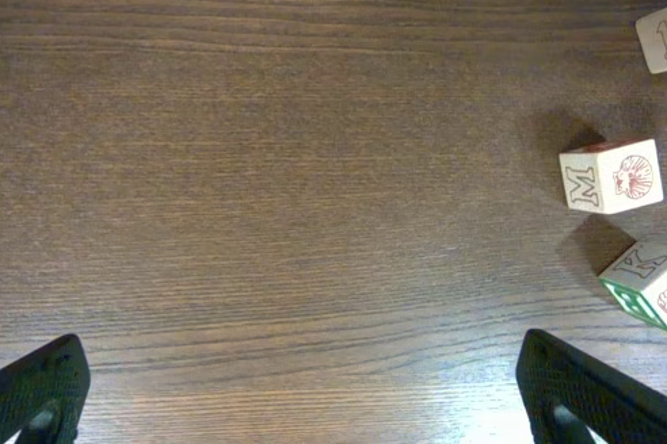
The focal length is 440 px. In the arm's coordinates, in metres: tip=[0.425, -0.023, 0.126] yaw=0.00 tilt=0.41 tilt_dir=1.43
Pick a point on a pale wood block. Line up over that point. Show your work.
Pale wood block: pixel (655, 280)
Where the gripper would land: (289, 252)
Offset right in the image ≈ 0.177 m
Offset up in the image ≈ -0.009 m
Image right, in the arm's axes = (cos(yaw), sin(yaw)) = (cos(0.00), sin(0.00)) = (1.000, 0.000)
Image up, in the arm's axes = (-sin(yaw), cos(yaw)) = (0.000, 1.000)
Move = offset right × image right + offset up × image up = 0.177 × (1.000, 0.000) + (-0.009) × (0.000, 1.000) = (0.177, -0.009) m
Goal = tip + move = (0.425, -0.023) + (0.177, -0.009) = (0.602, -0.032) m
Distance to move = √(0.177² + (-0.009)²) = 0.177 m
Lined up already (within 0.02 m)? 0.177 ≥ 0.02, so no
